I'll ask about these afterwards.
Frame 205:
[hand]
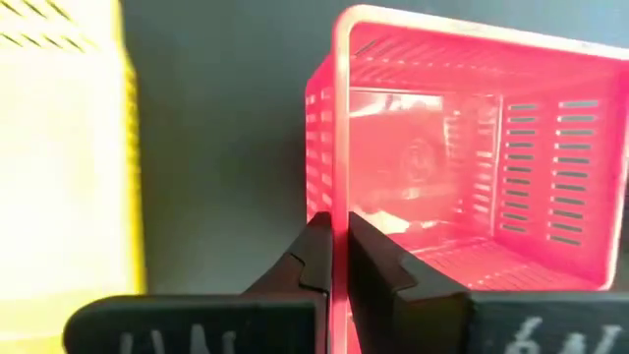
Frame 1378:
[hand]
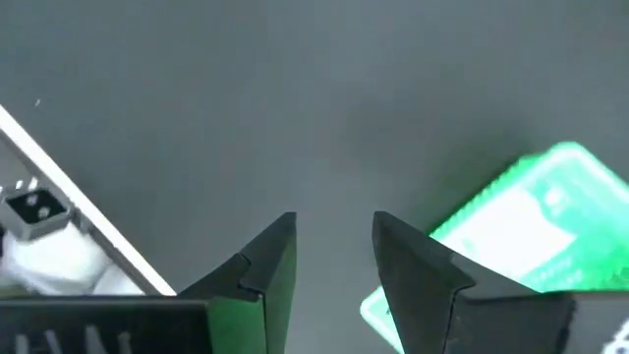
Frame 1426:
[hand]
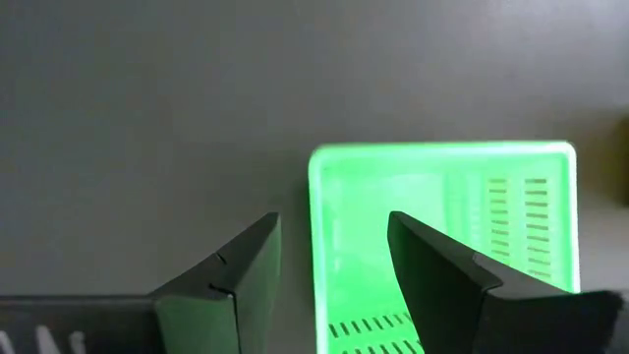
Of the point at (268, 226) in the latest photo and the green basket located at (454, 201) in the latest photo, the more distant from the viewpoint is the green basket located at (454, 201) in the latest photo.
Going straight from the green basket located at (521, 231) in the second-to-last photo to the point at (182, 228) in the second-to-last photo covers 29.1 centimeters.
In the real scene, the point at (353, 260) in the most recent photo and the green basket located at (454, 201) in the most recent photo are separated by 8.4 centimeters, point to point.
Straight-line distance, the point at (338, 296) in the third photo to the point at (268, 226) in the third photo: 13.3 centimeters.
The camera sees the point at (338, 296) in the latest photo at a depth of 20.6 centimeters.
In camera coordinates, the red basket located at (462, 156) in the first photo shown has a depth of 19.3 centimeters.
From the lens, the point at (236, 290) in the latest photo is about 5.9 centimeters away.
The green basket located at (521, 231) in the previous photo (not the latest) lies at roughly 21.6 centimeters from the camera.
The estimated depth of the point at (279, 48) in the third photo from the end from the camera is 16.2 centimeters.
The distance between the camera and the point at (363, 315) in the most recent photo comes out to 20.9 centimeters.
